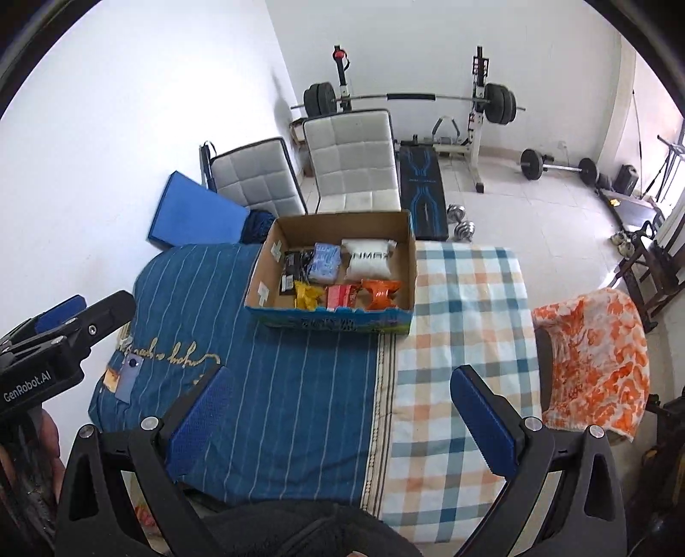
Query: Is the black packet at (292, 266) in excess of 30 centimeters from the lens? Answer yes or no.
Result: Yes
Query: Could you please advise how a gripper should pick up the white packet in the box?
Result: Gently, without crushing it.
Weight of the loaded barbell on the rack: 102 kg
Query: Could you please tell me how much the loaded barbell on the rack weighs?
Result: The loaded barbell on the rack weighs 102 kg.
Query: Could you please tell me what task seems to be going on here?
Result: Someone seems to be using grippers to pack or unpack packets from a box.
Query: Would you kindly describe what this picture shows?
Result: An open cardboard box of colourful packets sits on a table covered with striped and checked cloths, with black gripper jaws in the foreground and gym equipment in the background.
